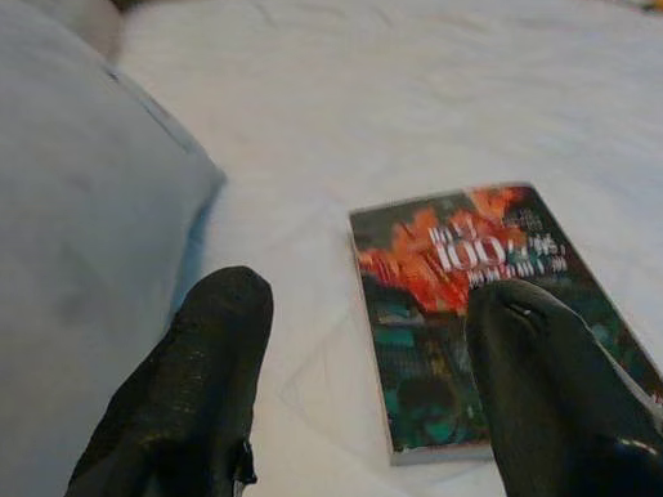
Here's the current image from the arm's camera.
[request] Which object, point (122, 189) or the book near (453, 260), has more distance to the camera?
[reply] book near (453, 260)
[request] Which object, point (192, 237) or point (133, 335), has more distance to the camera?
[reply] point (192, 237)
[request] Which object, point (67, 98) or point (612, 52), has more distance to the camera?
[reply] point (612, 52)
